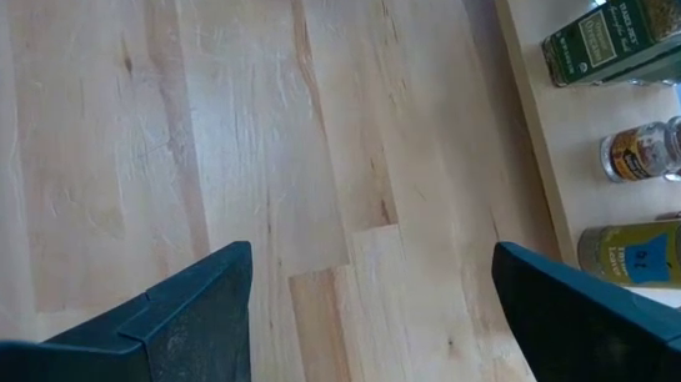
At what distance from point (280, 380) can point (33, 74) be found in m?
0.220

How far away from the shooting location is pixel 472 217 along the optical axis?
0.319 meters

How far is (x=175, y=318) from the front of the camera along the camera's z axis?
66 mm

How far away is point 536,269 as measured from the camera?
87mm

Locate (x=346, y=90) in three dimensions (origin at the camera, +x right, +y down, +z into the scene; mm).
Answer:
(4, -73, 292)

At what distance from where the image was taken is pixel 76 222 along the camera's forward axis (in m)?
0.211

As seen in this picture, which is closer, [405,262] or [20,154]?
[20,154]

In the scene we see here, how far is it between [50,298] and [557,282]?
0.228 m

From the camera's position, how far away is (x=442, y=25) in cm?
34.2

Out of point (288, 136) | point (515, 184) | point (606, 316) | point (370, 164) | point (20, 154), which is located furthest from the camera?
point (515, 184)

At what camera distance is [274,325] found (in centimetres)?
24.3

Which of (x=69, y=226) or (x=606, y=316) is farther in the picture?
(x=69, y=226)

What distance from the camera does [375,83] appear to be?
304 millimetres

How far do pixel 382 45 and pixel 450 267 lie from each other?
17.7 cm

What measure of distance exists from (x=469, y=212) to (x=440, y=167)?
0.042 meters

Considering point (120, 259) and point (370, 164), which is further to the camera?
point (370, 164)

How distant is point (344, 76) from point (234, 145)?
0.320 feet

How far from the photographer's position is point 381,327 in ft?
0.890

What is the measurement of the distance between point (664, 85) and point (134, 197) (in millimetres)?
458

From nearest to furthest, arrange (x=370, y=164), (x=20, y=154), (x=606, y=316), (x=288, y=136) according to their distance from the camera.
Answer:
1. (x=606, y=316)
2. (x=20, y=154)
3. (x=288, y=136)
4. (x=370, y=164)

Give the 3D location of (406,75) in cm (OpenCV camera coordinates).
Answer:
(5.2, -9.1, 31.7)

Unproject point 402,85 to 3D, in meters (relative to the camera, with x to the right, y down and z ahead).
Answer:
(0.048, -0.082, 0.314)

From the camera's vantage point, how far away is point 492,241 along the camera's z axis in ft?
1.058
